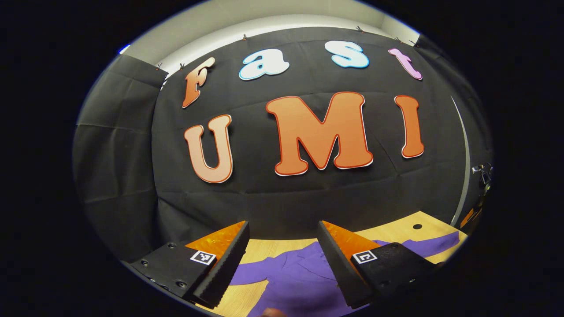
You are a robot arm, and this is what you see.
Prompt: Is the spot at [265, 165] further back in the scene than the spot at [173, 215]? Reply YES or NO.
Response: NO

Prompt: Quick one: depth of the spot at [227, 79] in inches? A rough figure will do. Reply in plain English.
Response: I'd estimate 22 inches.

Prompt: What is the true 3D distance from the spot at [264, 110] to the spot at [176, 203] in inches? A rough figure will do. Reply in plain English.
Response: 32 inches or so.

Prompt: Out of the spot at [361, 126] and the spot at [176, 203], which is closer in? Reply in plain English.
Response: The spot at [361, 126], I think.

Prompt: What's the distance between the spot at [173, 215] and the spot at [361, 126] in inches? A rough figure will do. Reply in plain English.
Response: Roughly 46 inches.

